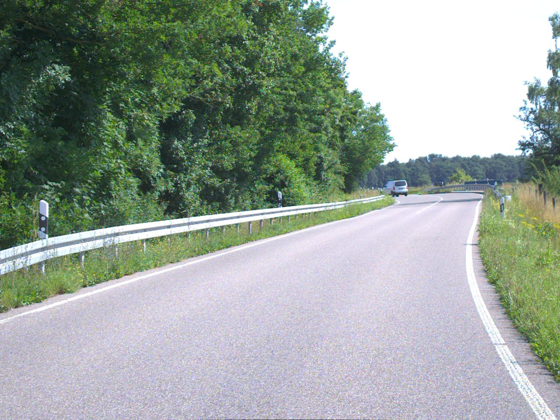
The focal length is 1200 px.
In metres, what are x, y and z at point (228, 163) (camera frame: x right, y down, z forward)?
(-1.79, -1.59, 41.51)

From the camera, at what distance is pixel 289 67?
125 ft

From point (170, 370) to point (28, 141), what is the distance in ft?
42.0

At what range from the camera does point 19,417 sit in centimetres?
782

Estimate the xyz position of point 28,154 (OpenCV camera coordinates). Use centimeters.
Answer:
(-453, -100, 2166)

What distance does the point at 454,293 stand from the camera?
54.3ft

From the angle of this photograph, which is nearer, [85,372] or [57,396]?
[57,396]

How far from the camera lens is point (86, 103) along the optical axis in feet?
83.0

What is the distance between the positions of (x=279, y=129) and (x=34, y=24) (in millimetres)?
32432

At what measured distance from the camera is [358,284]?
17955 mm

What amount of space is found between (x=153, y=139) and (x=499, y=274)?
13.2m

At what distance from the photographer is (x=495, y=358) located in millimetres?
10557

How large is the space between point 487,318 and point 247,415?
20.7 feet

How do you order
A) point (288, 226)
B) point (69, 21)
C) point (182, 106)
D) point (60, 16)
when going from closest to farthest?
point (60, 16) → point (69, 21) → point (182, 106) → point (288, 226)

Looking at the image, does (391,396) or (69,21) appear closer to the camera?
(391,396)

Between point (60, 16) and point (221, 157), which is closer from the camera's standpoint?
point (60, 16)

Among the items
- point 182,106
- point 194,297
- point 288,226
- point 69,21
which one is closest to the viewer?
point 194,297

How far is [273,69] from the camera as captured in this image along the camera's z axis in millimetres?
38206

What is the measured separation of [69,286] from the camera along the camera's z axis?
54.3 feet

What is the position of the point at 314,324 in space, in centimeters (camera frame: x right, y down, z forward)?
(37, 122, 1292)

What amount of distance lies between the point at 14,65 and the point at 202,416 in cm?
1613

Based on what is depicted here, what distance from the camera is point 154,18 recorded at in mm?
24165

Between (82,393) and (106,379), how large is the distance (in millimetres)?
587
